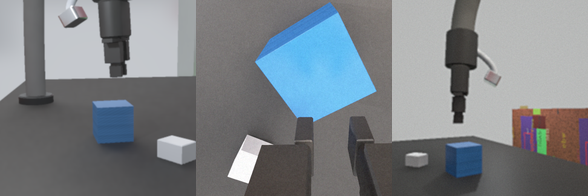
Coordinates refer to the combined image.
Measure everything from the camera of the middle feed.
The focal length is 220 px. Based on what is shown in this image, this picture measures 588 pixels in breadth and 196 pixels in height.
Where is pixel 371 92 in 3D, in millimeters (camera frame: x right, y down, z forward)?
(53, -3, 141)

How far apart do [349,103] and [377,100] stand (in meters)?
0.077

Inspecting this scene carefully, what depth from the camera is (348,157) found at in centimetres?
24.9

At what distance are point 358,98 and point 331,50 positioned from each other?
0.128ft

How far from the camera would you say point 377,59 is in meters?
0.188

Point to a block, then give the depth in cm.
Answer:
(246, 158), 22.2 cm

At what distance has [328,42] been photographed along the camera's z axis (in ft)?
0.417

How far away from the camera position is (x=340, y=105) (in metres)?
0.148

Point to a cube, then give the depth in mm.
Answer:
(315, 65), 135 mm

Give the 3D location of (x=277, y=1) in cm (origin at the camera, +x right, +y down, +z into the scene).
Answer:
(-1.2, -7.7, 17.2)

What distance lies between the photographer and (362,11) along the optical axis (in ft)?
0.558

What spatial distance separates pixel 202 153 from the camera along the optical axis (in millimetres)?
258

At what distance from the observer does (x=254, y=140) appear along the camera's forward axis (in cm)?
23.6

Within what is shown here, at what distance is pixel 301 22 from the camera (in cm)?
16.3

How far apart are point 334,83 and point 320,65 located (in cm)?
1.6
